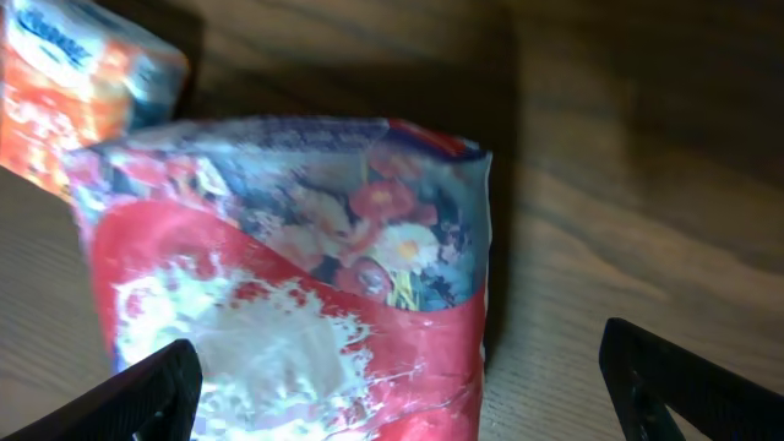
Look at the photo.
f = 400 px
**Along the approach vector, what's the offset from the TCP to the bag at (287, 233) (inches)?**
That'd be 0.8 inches.

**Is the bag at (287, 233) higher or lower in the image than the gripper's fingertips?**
In the image, the bag at (287, 233) appears higher than the gripper's fingertips.

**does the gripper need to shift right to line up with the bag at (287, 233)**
no

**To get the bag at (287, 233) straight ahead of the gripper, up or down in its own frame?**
The gripper should go up.

